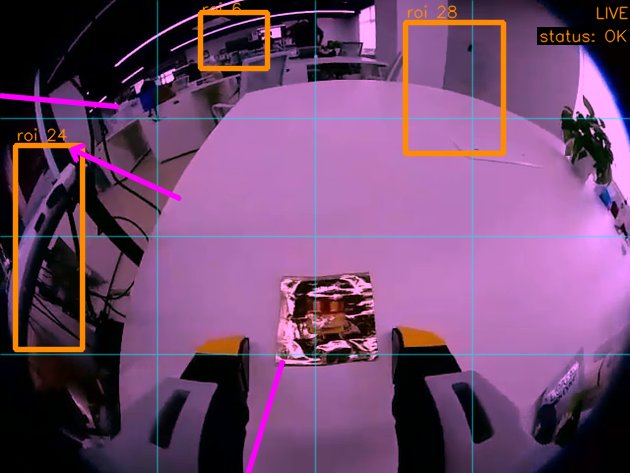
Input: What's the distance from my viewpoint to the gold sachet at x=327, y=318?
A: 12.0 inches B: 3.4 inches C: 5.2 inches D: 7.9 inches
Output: C
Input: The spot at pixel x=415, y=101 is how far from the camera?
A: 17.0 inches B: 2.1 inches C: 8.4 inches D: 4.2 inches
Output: A
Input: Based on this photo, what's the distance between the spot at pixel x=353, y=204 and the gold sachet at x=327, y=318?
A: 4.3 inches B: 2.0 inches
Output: A
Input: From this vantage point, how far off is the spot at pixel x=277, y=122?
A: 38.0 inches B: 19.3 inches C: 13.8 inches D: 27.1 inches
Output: C
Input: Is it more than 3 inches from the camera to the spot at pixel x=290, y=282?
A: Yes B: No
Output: A
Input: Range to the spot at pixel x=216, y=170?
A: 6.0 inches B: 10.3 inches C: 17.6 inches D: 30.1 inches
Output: B
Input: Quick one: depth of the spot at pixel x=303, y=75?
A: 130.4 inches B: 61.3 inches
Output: B
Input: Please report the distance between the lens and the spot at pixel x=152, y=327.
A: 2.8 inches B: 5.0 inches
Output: B
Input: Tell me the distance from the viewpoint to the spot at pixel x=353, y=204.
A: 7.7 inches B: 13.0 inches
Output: A
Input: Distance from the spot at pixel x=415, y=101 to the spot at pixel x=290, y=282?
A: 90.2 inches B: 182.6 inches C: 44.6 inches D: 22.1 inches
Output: D
